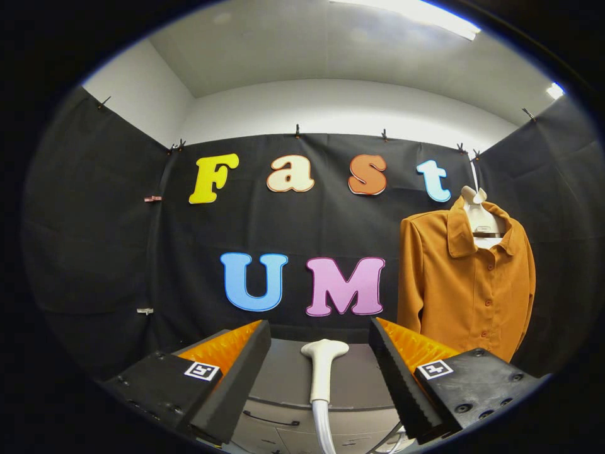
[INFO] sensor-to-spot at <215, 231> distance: 39.7 inches.
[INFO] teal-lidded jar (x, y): Can't see any teal-lidded jar.
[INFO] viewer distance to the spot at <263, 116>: 47.4 inches.
